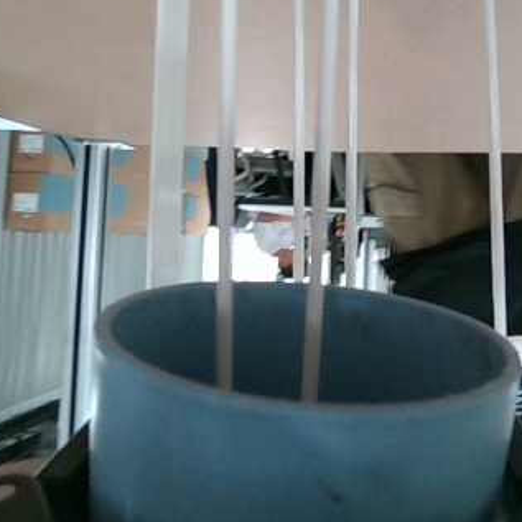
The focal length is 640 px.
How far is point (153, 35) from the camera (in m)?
0.391
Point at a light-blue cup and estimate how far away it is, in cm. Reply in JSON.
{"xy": [251, 481], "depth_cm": 8.2}
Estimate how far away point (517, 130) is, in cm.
66.5
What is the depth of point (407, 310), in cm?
14.3
